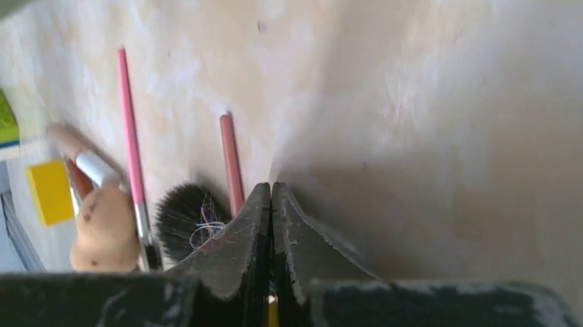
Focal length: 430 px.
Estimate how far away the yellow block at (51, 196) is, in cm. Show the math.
Real size ≈ 4.9 cm
Edge pixels: (43, 164), (58, 222)
Apparent size = √((58 − 43)² + (222 − 164)²) = 60 px
Depth = focal length × real size / apparent size = 430 × 4.9 / 60 = 35.1 cm
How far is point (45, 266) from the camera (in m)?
0.52
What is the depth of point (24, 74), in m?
0.38
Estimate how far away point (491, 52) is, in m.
0.09
